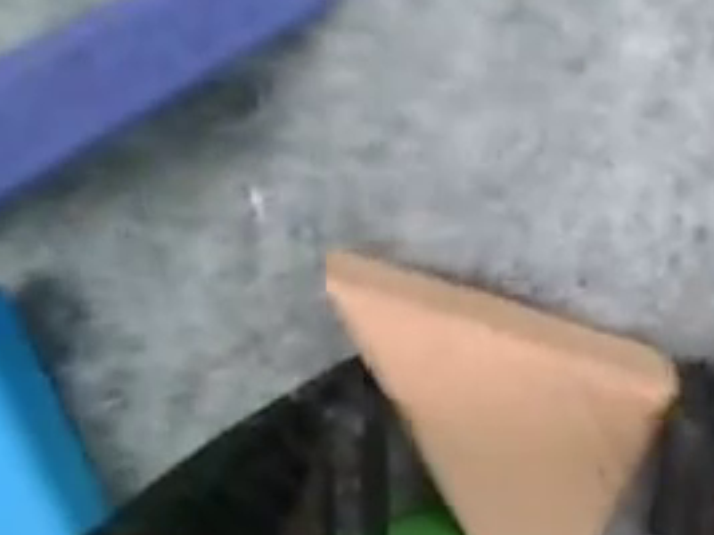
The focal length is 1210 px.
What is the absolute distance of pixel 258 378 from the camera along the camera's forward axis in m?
0.123

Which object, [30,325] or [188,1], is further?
[30,325]

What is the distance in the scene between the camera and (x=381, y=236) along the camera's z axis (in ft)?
0.375

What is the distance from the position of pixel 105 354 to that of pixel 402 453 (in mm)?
31

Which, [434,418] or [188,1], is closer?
[188,1]

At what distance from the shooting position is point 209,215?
4.50 inches

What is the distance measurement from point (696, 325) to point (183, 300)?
50 millimetres

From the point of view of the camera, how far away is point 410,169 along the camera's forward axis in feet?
0.363

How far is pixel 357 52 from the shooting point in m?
0.105

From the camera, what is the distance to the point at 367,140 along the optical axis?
4.31 inches

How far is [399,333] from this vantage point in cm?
10.9

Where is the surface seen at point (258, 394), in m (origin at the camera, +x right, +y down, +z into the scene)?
(-0.010, 0.013, 0.124)

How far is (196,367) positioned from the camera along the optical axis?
0.123 metres

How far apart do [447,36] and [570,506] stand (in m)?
0.046

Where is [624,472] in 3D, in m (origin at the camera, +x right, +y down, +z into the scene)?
(0.025, 0.019, 0.113)

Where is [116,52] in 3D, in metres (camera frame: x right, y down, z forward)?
(-0.018, -0.016, 0.090)

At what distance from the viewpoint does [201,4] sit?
9.3cm

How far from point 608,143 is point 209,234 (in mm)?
38

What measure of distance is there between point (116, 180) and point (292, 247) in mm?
17

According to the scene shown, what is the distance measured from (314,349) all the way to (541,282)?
2.3 centimetres
